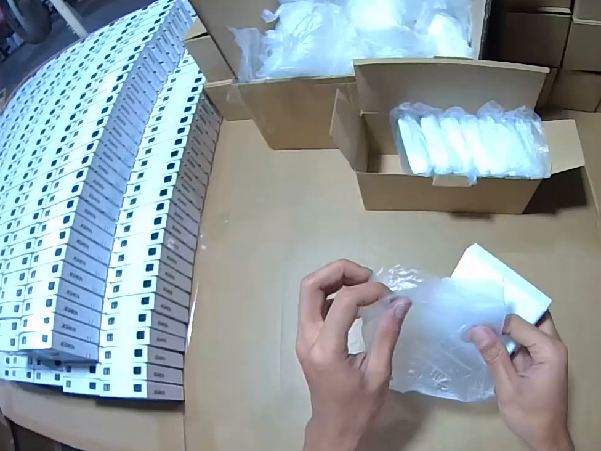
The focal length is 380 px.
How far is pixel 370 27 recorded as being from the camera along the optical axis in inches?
17.57

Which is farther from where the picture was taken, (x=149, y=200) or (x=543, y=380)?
(x=149, y=200)

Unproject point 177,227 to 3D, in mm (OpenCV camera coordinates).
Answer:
(-175, -2, 520)

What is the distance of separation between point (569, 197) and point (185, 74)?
25.49 inches

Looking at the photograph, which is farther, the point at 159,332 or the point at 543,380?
the point at 159,332

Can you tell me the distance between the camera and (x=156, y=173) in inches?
21.06

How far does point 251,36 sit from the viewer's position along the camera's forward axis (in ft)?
1.50

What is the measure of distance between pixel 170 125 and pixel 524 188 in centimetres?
52.9

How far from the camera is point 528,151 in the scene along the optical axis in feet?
1.23

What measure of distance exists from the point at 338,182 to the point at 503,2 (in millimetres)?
329

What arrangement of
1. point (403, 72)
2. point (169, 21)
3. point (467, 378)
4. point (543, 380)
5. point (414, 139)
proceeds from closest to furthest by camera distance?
point (543, 380), point (467, 378), point (403, 72), point (414, 139), point (169, 21)

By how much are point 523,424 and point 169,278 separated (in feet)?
1.46

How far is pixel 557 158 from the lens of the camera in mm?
353

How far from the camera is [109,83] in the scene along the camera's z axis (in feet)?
1.76

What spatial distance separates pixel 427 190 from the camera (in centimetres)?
47.4

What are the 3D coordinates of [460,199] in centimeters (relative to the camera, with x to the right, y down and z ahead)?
(20.6, -3.7, 46.5)

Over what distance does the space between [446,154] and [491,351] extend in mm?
235

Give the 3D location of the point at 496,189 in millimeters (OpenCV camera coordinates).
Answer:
(254, -53, 452)

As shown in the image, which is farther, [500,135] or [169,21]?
[169,21]

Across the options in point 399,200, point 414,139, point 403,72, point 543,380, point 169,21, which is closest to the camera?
point 543,380

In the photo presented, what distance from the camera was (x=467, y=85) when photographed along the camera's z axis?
1.263ft

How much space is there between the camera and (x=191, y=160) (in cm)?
56.5

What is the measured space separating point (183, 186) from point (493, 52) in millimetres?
464
